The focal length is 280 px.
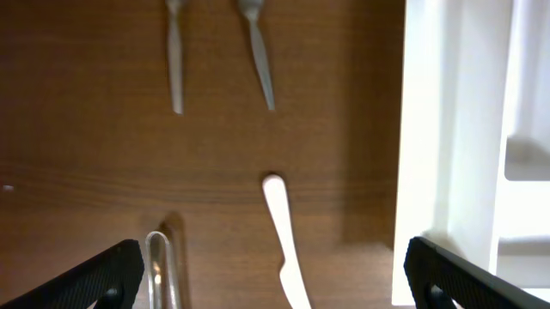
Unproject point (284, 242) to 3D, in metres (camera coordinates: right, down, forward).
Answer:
(0.009, 0.093, 0.298)

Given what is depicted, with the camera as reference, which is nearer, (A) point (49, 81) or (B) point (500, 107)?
(B) point (500, 107)

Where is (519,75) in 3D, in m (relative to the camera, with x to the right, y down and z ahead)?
(0.254, -0.083, 0.288)

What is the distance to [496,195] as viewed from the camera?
239 millimetres

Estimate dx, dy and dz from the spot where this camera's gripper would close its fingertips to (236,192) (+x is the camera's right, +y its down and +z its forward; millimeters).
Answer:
(-40, 6, 199)

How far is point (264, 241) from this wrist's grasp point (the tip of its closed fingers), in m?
0.21

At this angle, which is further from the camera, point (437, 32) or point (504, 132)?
point (437, 32)

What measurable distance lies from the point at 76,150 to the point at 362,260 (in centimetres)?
32.6

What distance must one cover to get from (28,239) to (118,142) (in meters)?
0.14

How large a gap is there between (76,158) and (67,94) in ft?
0.21

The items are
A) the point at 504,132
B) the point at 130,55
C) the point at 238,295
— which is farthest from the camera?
the point at 238,295

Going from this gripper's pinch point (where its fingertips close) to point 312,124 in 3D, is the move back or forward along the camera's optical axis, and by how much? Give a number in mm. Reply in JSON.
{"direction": "forward", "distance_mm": 194}

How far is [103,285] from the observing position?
0.07 m

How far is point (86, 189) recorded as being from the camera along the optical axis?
29.1 centimetres

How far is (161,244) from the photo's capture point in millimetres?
297

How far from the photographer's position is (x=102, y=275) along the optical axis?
0.245 feet

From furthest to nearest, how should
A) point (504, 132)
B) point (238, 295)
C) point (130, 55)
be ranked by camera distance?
point (238, 295)
point (130, 55)
point (504, 132)

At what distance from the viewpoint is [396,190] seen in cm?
29.7

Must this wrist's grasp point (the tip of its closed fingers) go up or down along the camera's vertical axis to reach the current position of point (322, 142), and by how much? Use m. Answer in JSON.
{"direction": "up", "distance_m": 0.047}

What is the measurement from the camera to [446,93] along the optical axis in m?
0.29

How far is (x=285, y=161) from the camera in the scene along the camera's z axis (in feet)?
0.96

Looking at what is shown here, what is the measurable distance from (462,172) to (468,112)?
6.0cm

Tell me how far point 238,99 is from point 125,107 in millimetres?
116

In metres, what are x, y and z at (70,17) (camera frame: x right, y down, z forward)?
(-0.206, -0.138, 0.276)

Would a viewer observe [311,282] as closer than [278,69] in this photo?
No

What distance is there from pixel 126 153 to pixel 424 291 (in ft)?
0.95

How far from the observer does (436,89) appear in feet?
0.94
